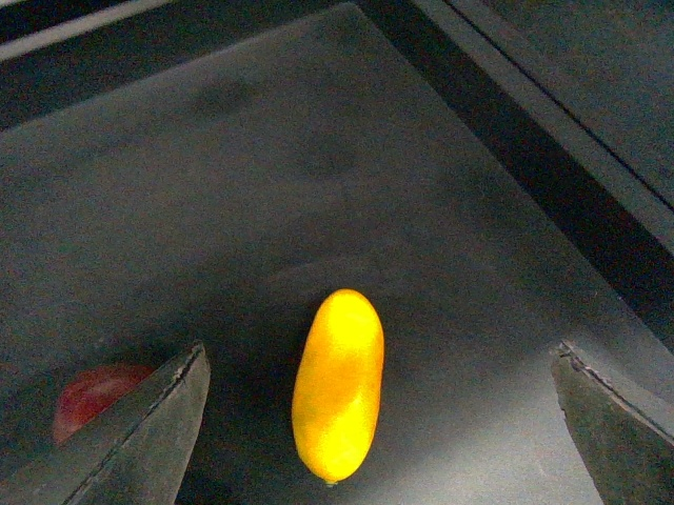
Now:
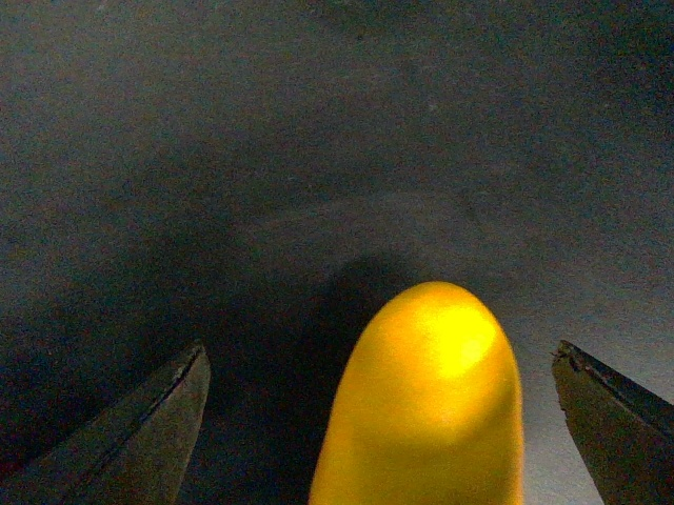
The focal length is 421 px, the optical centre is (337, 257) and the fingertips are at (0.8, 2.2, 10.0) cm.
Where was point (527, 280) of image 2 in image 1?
[404, 295]
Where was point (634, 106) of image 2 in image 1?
[461, 208]
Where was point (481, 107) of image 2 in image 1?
[383, 212]
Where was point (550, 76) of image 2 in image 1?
[418, 193]
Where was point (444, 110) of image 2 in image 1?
[364, 215]
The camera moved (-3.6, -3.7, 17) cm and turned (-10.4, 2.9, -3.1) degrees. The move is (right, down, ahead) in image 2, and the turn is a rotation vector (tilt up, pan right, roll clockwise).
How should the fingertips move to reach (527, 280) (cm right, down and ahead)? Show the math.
In image 1: (404, 295)
Lens distortion: small
Without the rotation = (404, 295) rotated by (10.4, -2.9, 3.1) degrees = (382, 221)
Shift in x = 382 - 527 = -145 px
Pixels from centre = 382 - 337 = 45 px
Depth = (focal length * move right - pixels from centre * move ahead) / shift = (421 * (-3.6) - 45 * 17) / (-145) = (-1515.6 - 765) / (-145) = -2280.6 / (-145) = 15.7 cm
Right of the camera = (x - centre x) * depth / focal length = (527 - 337) * 15.7 / 421 = 7.1 cm
Down from the camera = (y - centre y) * depth / focal length = (280 - 257) * 15.7 / 421 = 0.9 cm
Offset = (right, down, depth) - fingertips = (7.1, 0.9, 15.7) - (0.8, 2.2, 10.0) = (6.3, -1.3, 5.7) cm
Between the fingers? no
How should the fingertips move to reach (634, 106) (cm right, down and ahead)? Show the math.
In image 1: (461, 208)
Lens distortion: small
Without the rotation = (461, 208) rotated by (10.4, -2.9, 3.1) degrees = (447, 136)
Shift in x = 447 - 634 = -187 px
Pixels from centre = 447 - 337 = 110 px
Depth = (focal length * move right - pixels from centre * move ahead) / shift = (421 * (-3.6) - 110 * 17) / (-187) = (-1515.6 - 1870) / (-187) = -3385.6 / (-187) = 18.1 cm
Right of the camera: about 13.0 cm
Down from the camera: about -6.6 cm
Offset = (right, down, depth) - fingertips = (13.0, -6.6, 18.1) - (0.8, 2.2, 10.0) = (12.2, -8.8, 8.1) cm
Between the fingers? no
